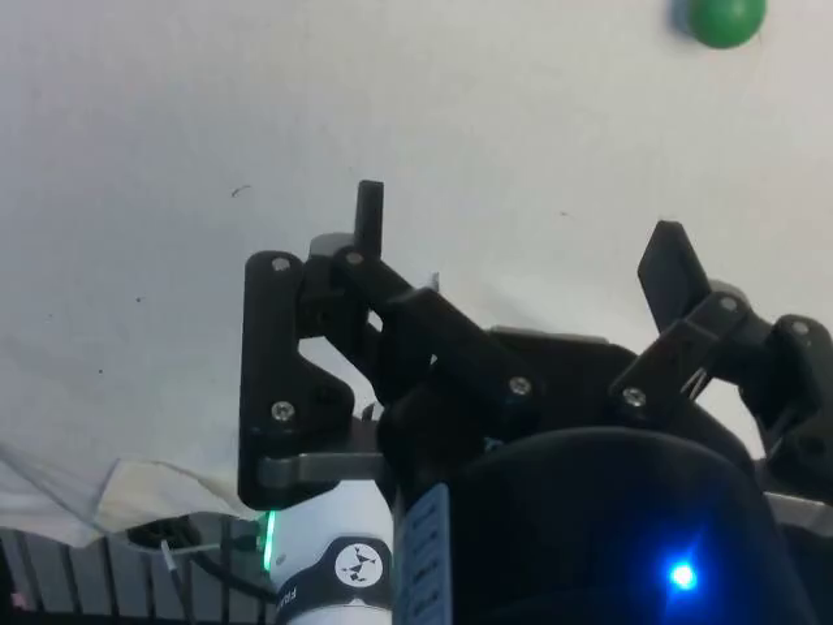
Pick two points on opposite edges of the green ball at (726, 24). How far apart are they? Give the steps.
Real size ≈ 3.8 cm
Edge pixels: (689, 24), (760, 24)
Apparent size = 760 − 689 = 71 px
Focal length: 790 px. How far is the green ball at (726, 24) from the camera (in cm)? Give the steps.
Depth = focal length × real size / apparent size = 790 × 3.8 / 71 = 42.3 cm
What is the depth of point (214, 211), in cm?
55.4
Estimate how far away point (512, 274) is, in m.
0.595
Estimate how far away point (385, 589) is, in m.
0.625
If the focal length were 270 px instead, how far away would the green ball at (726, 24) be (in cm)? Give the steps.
Depth = focal length × real size / apparent size = 270 × 3.8 / 71 = 14.5 cm
